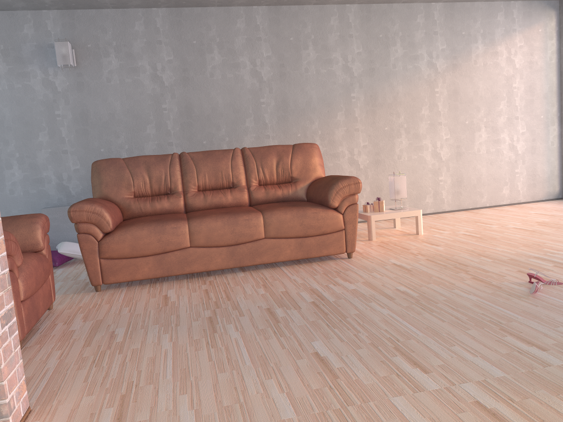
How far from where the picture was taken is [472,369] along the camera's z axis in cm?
185

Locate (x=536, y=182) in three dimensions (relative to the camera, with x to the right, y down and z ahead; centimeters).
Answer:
(323, -36, 618)

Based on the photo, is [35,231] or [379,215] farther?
[379,215]

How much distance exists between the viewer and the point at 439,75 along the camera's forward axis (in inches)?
227

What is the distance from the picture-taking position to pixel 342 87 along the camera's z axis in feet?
18.1

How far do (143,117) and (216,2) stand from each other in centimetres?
140

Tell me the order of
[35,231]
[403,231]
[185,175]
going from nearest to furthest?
[35,231] < [185,175] < [403,231]

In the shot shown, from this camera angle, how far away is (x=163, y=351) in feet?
7.49

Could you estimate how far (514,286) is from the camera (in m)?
2.83

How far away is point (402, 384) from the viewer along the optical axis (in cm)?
178

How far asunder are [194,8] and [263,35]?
0.76m

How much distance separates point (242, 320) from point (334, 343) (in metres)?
0.61

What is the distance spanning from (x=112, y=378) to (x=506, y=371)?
156cm

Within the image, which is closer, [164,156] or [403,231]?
[164,156]

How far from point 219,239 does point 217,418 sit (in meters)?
2.04

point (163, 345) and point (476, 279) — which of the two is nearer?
point (163, 345)

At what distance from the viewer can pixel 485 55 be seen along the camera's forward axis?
19.2 ft

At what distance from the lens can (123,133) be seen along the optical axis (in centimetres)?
506

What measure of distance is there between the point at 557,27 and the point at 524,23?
48 cm

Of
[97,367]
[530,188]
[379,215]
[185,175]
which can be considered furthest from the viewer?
[530,188]

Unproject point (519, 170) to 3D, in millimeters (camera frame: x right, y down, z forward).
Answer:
(2981, -507, 6113)

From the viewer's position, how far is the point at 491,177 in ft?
19.8

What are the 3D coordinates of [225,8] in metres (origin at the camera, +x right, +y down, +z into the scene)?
(-0.60, -2.15, 5.17)
